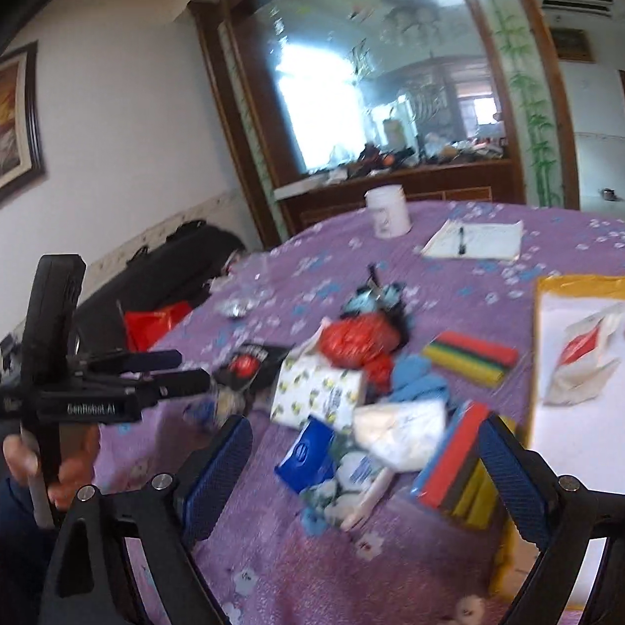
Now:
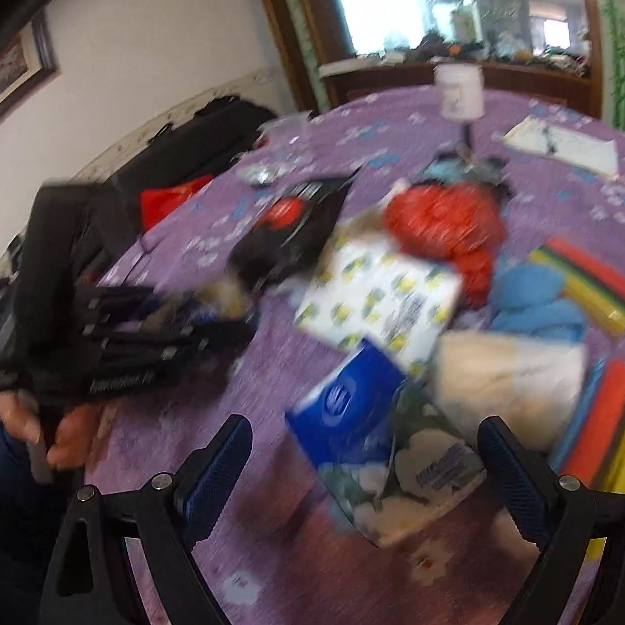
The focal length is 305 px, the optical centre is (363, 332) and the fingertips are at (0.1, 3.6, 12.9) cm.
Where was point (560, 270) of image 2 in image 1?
[444, 354]
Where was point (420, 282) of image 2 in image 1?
[337, 380]
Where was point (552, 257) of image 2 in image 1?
[440, 346]
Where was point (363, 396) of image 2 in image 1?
[315, 445]
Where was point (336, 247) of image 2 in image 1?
[287, 369]
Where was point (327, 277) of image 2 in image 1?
[285, 388]
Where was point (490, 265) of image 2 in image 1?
[391, 363]
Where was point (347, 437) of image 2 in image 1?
[310, 470]
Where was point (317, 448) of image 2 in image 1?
[295, 482]
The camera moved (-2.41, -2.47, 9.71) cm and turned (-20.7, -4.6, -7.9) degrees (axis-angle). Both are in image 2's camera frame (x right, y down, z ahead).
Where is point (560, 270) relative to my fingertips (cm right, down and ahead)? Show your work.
Match in image 1: (444, 354)
Lens distortion: too large to triangulate
Estimated depth ≈ 16.0 cm
Right of the camera ≈ 12.4 cm
Down from the camera ≈ -3.9 cm
From the fingertips = (right, down, depth) - fingertips = (12.4, -3.9, 16.0) - (0.1, 3.6, 12.9) = (12.3, -7.5, 3.1) cm
Between the fingers? no
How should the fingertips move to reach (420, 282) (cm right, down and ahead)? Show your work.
Match in image 1: (337, 380)
Lens distortion: small
With the camera's turn undone = (337, 380) rotated by (20.7, 4.6, 7.9) degrees = (363, 266)
Shift in x = 363 - 420 = -57 px
Pixels from centre = 363 - 363 = 0 px
Depth = (focal length * move right - pixels from centre * move ahead) / shift = (305 * (-2.41) - 0 * 9.71) / (-57) = (-735.05 - 0) / (-57) = -735.05 / (-57) = 12.9 cm
Right of the camera = (x - centre x) * depth / focal length = (420 - 363) * 12.9 / 305 = 2.4 cm
Down from the camera = (y - centre y) * depth / focal length = (282 - 332) * 12.9 / 305 = -2.1 cm
From the fingertips = (right, down, depth) - fingertips = (2.4, -2.1, 12.9) - (0.1, 3.6, 12.9) = (2.3, -5.7, 0.0) cm
Between the fingers? no
